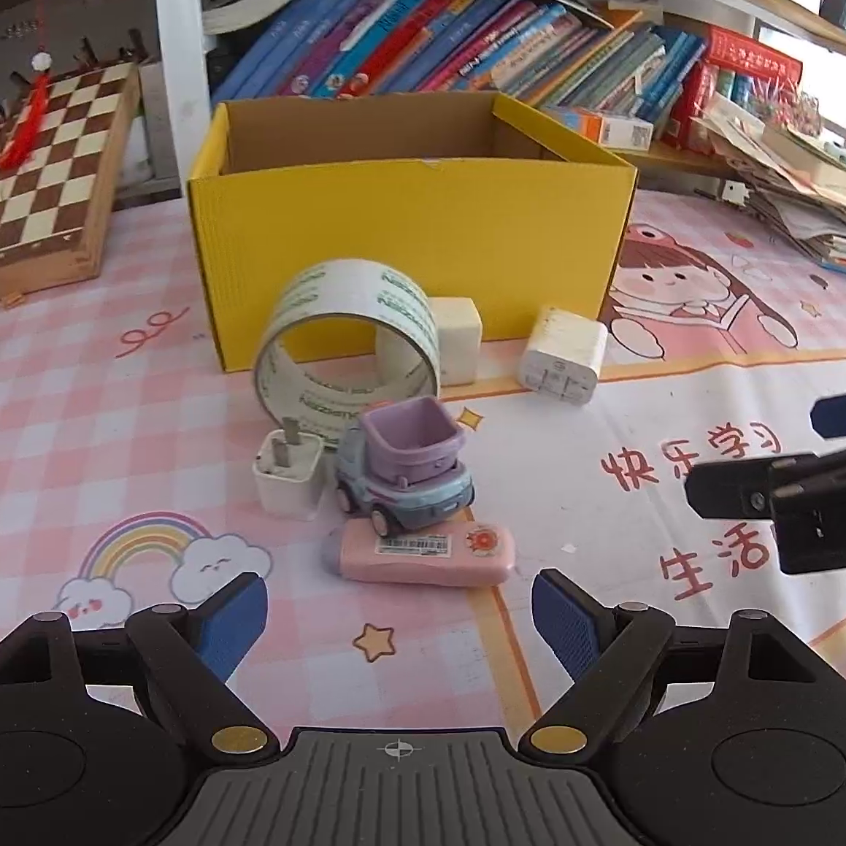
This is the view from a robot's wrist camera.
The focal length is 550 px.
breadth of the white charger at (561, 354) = 4.3 cm
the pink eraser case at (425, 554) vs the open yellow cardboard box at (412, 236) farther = the open yellow cardboard box
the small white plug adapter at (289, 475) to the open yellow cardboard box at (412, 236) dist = 13.8 cm
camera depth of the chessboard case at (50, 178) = 36.3 cm
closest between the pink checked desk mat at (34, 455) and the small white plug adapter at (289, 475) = the small white plug adapter
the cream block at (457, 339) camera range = 28.0 cm
